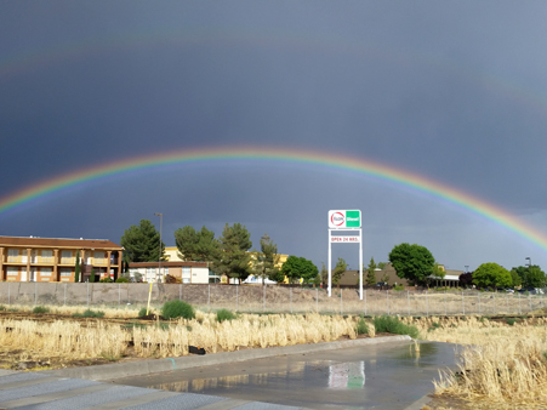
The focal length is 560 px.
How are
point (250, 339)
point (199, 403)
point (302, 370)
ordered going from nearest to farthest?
point (199, 403)
point (302, 370)
point (250, 339)

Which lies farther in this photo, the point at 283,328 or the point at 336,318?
the point at 336,318

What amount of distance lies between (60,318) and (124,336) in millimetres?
14823

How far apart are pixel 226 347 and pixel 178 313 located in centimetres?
1530

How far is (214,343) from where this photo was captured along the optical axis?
14288mm

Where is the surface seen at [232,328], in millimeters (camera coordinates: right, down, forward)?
(-1245, 3733, 17125)

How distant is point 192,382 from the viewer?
10.3 metres

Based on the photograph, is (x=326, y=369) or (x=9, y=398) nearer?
(x=9, y=398)

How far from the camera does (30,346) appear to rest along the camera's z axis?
14441 millimetres

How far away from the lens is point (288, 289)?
6604 centimetres

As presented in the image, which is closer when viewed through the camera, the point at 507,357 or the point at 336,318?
the point at 507,357

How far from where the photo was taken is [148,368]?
1141 cm

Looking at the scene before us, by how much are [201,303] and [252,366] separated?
136 feet

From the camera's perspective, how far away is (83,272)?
73.6m

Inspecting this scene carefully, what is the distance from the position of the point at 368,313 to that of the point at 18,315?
972 inches

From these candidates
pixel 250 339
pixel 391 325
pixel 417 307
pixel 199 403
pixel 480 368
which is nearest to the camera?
pixel 199 403

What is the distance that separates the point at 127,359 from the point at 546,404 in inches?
332

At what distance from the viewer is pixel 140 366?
37.0 feet

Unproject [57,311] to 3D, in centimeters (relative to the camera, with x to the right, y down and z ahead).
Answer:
(-1449, 714, 3835)

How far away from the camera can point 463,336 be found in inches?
934

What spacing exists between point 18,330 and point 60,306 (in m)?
31.1

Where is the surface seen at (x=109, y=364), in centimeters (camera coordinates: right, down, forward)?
(-323, 315, 1124)

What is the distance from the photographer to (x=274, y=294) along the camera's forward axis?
63.2m
